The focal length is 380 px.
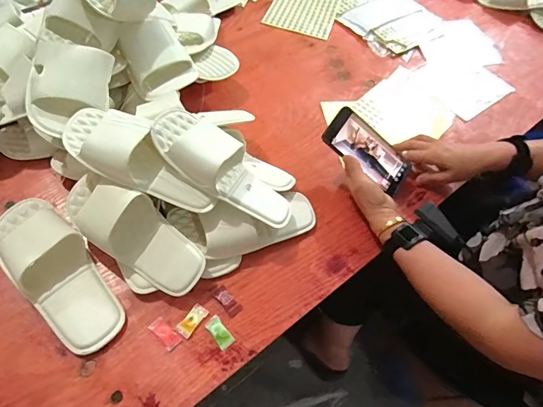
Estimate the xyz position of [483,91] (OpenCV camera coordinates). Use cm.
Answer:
(43.1, -22.9, 83.3)

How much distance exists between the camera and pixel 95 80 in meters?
0.547

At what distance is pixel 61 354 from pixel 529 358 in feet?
1.813

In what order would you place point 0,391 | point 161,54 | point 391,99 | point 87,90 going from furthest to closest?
point 391,99 → point 161,54 → point 87,90 → point 0,391

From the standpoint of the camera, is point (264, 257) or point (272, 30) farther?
point (272, 30)

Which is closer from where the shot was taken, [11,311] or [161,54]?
[11,311]

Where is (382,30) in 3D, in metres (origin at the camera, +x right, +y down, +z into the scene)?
(0.244, -0.389, 0.895)

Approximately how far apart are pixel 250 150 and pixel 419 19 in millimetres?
560

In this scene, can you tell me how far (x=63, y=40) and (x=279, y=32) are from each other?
481mm

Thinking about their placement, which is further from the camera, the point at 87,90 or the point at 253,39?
the point at 253,39

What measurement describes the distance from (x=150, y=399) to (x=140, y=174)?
0.948 ft

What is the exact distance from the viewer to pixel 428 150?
2.199ft

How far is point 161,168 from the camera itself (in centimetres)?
51.6

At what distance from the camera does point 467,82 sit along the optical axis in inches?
33.42

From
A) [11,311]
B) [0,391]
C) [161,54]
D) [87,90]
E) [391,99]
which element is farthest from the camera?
[391,99]

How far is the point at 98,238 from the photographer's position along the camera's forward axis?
484 mm

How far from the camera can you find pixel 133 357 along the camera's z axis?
0.478 meters

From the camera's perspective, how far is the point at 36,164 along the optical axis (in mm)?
599

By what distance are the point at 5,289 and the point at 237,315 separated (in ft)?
1.075

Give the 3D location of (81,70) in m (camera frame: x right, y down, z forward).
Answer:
(-0.278, -0.194, 0.535)

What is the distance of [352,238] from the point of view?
61.9cm

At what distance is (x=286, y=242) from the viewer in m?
0.601

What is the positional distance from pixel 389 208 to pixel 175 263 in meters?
0.337
